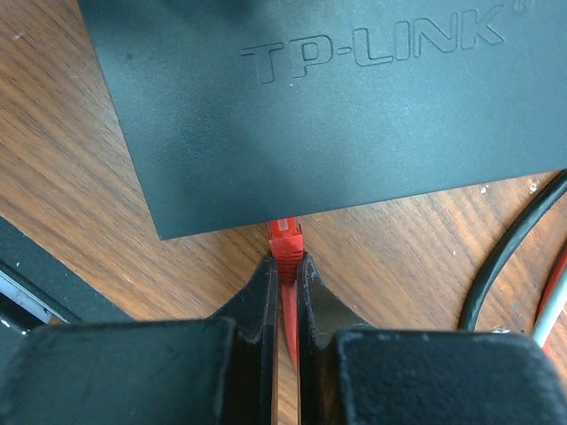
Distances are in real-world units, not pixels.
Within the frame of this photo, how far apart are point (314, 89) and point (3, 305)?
0.17 metres

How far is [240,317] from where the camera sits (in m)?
0.08

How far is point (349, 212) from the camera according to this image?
14.7 cm

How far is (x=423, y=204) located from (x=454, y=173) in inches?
1.14

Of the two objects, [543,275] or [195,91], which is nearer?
[195,91]

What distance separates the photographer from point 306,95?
10.8 centimetres

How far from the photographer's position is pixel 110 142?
0.13 metres

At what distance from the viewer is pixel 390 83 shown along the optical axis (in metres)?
0.11

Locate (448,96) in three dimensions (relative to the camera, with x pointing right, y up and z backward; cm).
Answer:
(5.0, 3.8, -10.9)

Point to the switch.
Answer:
[310,106]

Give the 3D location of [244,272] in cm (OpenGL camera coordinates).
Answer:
(-2.1, -2.4, -15.4)

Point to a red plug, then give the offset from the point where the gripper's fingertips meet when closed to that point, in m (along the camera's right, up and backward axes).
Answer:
(285,240), offset (0.000, 0.009, 0.016)

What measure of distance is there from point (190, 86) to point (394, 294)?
0.406 ft

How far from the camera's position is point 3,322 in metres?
0.15

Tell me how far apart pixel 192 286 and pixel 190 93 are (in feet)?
0.28

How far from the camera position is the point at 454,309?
16.8cm

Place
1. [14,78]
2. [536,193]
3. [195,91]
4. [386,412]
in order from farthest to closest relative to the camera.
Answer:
[536,193]
[14,78]
[195,91]
[386,412]

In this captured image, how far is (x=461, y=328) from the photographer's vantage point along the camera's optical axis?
176 millimetres

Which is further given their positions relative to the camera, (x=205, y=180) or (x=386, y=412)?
(x=205, y=180)
